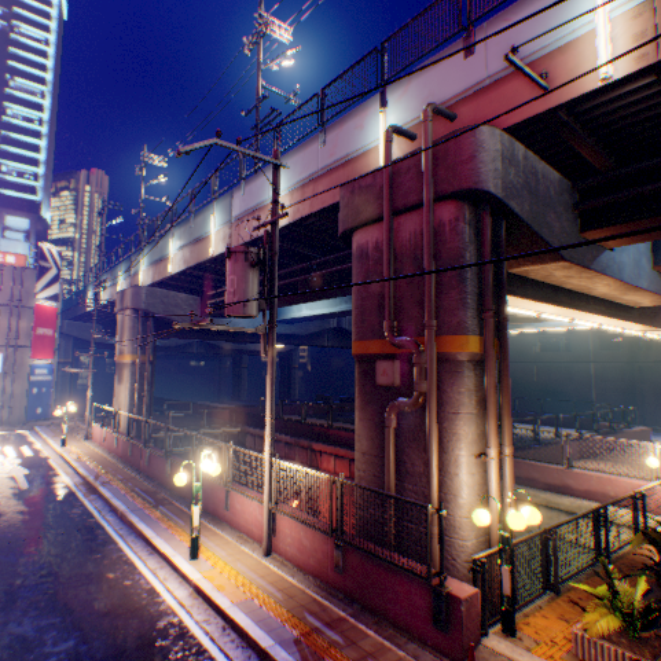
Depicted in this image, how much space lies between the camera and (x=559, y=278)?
12674mm

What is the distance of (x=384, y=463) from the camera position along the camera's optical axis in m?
10.1

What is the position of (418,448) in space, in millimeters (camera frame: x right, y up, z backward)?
(1791, -2457, -9466)

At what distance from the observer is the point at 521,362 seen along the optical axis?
51.2 metres

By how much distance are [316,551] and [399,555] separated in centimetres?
198

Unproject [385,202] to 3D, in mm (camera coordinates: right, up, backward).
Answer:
(1212, 2937, -10150)

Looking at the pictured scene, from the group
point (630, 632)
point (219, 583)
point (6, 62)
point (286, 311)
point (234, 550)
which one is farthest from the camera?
point (6, 62)

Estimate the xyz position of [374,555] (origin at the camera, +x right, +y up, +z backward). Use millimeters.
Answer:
(736, -3967, -7956)

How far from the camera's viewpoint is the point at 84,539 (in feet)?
36.8

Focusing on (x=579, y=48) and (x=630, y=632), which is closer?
(x=630, y=632)

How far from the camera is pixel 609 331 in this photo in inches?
1823

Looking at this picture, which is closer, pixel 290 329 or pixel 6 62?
pixel 290 329

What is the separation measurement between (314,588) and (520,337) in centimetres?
4780

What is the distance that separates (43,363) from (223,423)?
15214mm

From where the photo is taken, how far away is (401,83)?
1136 centimetres

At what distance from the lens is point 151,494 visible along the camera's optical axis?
48.6 feet

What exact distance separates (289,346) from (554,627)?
189ft

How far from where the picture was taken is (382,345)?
33.8 ft

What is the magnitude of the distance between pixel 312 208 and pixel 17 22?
69553mm

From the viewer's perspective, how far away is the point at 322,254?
18.7 meters

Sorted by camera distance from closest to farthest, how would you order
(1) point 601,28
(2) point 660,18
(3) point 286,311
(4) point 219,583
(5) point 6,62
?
(2) point 660,18 → (1) point 601,28 → (4) point 219,583 → (3) point 286,311 → (5) point 6,62

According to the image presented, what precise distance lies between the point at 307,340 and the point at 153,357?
12.8 metres

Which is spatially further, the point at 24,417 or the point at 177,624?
the point at 24,417
